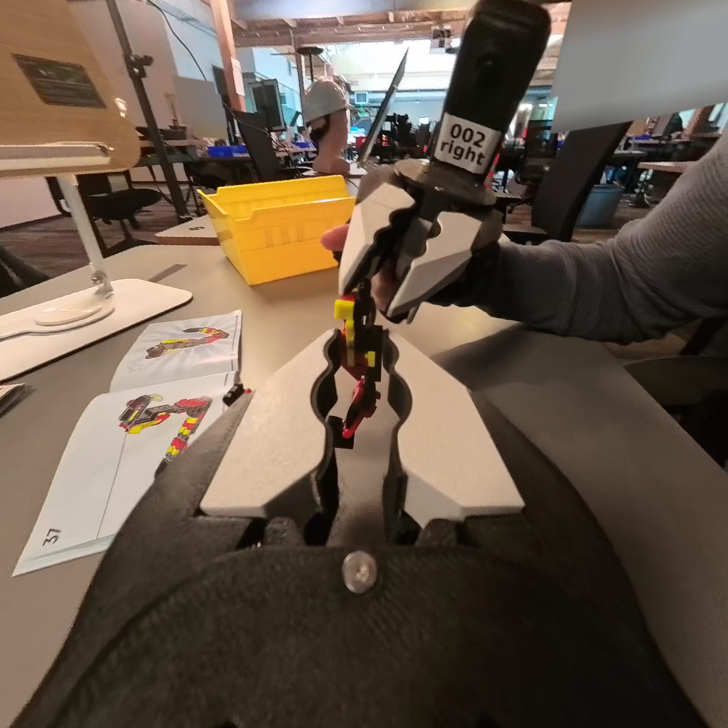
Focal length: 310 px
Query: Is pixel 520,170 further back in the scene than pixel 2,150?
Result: Yes
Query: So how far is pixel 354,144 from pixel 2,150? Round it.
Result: 3.62 m
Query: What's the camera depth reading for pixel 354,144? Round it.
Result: 3.20 m
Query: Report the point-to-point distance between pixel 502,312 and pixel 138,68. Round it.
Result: 0.90 m
